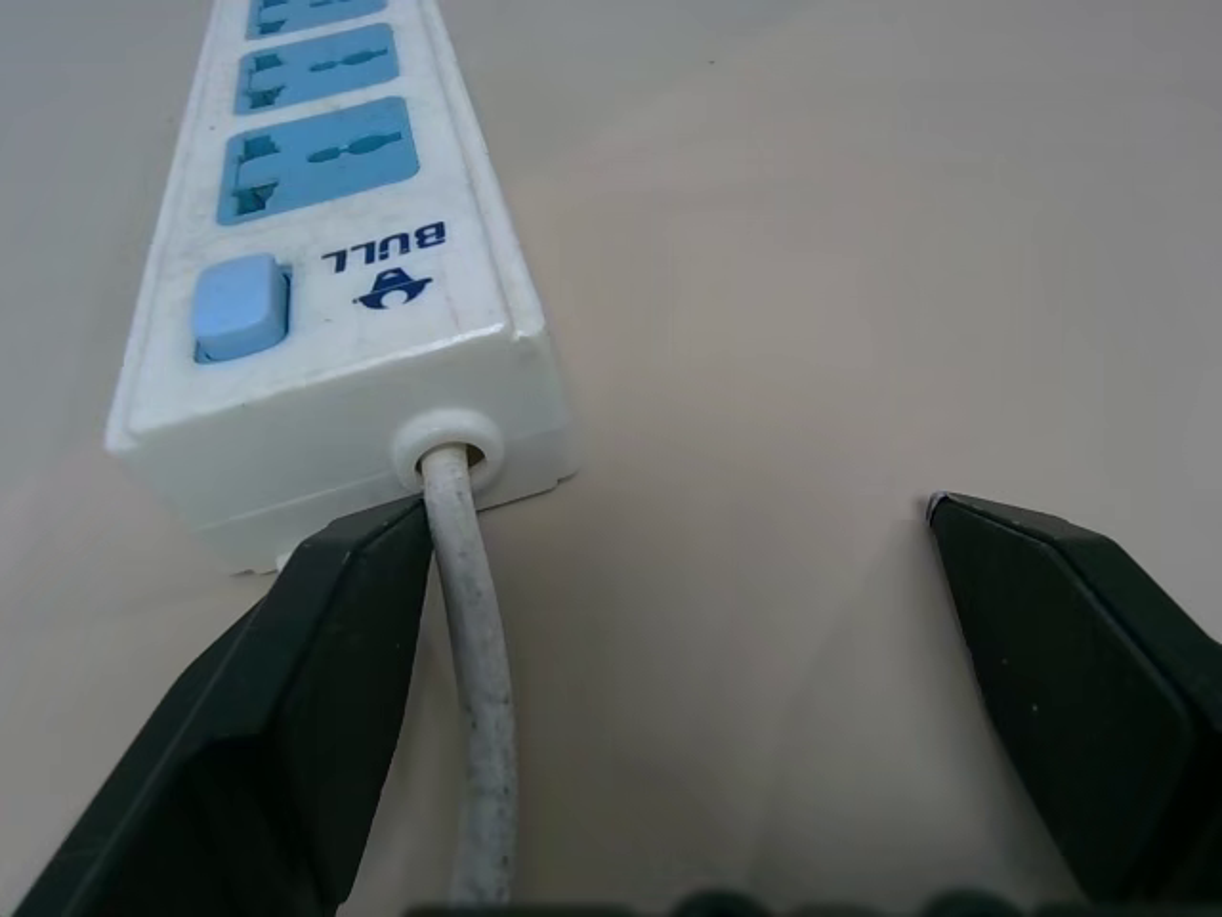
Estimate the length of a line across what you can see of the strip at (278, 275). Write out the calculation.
Actual span ≈ 5.4 cm
Edge pixels: (133, 317), (507, 211)
Span in the image = √((507 − 133)² + (317 − 211)²) = 389 px
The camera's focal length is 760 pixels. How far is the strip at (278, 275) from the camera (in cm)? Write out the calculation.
Depth = focal length × actual span ÷ span in the image = 760 × 5.4 ÷ 389 = 10.6 cm
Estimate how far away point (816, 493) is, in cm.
11.5
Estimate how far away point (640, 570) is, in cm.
11.1
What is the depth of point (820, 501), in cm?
11.4
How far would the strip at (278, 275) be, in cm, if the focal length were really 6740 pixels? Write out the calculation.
Depth = focal length × actual span ÷ span in the image = 6740 × 5.4 ÷ 389 = 93.6 cm
